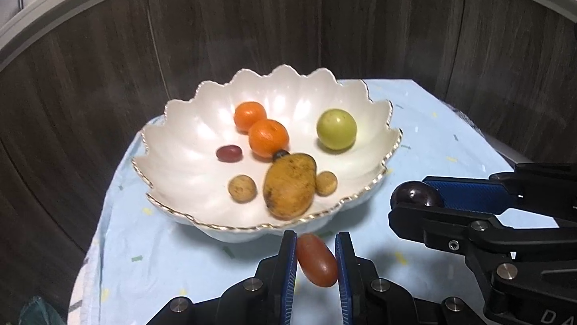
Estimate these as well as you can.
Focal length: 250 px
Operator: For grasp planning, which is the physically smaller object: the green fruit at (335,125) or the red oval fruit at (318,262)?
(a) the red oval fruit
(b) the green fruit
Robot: a
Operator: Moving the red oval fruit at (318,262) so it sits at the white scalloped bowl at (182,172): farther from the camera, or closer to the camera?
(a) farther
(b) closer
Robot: a
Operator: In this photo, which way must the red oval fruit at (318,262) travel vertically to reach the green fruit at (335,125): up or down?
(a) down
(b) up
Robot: b
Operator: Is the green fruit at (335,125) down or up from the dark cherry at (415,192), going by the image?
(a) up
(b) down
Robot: a
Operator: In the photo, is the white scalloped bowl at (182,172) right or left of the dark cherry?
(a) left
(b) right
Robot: a
